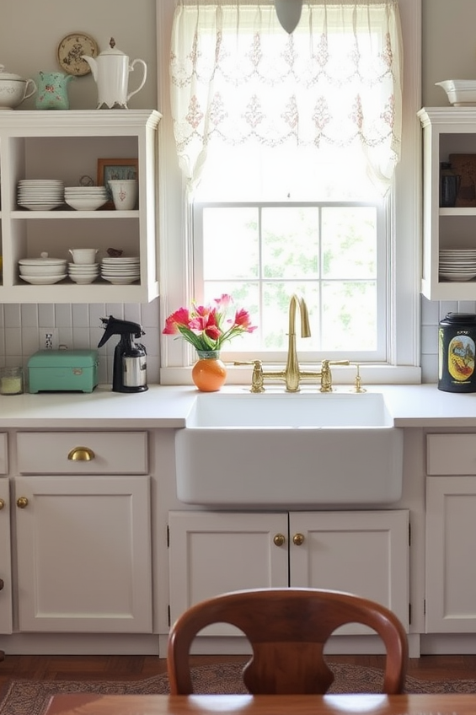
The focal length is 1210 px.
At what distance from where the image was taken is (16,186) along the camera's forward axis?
4337 millimetres

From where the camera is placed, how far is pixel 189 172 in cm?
440

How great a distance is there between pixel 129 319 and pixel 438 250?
1.18 meters

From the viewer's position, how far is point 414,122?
440cm

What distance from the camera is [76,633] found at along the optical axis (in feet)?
13.4

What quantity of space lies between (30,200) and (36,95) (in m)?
0.40

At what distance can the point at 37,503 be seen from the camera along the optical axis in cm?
399

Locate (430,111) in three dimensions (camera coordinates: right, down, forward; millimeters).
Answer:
(665, -846, 4151)

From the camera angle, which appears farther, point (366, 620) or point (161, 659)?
point (161, 659)

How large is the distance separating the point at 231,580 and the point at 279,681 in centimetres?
181

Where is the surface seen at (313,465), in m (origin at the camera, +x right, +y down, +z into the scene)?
(0.24, 0.34, 3.80)

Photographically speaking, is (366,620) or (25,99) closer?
(366,620)

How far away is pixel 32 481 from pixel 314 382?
3.53ft

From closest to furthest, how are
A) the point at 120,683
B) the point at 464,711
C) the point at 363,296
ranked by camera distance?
1. the point at 464,711
2. the point at 120,683
3. the point at 363,296

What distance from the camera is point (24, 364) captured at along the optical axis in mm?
4552

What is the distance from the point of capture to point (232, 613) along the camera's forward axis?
2.11m

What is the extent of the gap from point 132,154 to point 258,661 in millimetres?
2688

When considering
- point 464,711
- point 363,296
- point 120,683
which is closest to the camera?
point 464,711

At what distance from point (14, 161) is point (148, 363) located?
2.89 feet

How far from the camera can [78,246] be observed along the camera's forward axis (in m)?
4.52

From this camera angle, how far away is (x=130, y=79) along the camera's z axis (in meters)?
4.44

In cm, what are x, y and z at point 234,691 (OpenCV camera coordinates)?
(-1, 105, 378)
